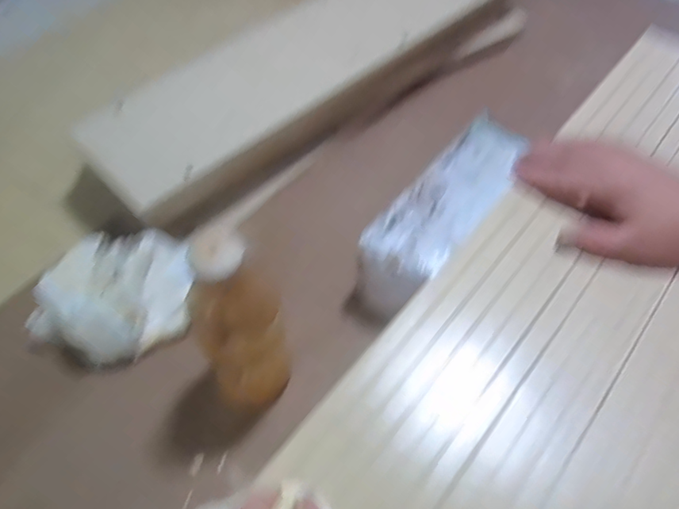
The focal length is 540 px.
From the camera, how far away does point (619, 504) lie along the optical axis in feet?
1.157

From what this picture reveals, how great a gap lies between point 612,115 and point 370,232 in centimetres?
23.9

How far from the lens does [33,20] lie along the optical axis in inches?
42.89

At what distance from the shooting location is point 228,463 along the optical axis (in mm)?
501

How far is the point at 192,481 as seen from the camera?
19.11 inches

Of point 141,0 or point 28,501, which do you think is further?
point 141,0

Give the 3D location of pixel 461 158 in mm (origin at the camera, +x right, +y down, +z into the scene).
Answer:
(127, -100, 562)

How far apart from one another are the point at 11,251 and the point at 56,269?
0.489ft

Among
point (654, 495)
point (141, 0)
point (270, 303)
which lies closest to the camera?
point (654, 495)

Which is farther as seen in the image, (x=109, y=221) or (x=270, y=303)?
(x=109, y=221)

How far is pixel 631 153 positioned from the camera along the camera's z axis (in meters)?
0.438

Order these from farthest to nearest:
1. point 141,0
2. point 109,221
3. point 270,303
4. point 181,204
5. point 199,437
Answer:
point 141,0, point 109,221, point 181,204, point 199,437, point 270,303

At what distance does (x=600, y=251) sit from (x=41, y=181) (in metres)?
0.656

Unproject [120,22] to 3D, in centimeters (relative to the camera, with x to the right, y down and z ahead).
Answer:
(-45.9, -48.7, 116.1)

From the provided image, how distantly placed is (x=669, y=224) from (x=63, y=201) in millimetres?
665

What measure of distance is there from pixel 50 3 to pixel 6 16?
0.285ft

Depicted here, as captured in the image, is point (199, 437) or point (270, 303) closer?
point (270, 303)

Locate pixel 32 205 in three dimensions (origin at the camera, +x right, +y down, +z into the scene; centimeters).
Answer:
(-38.0, -6.1, 69.2)

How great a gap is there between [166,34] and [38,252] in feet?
2.287

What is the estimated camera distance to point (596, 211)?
0.406 meters

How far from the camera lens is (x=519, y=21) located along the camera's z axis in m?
0.783

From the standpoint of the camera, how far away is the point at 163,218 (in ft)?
1.874

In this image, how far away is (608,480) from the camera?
1.193 ft
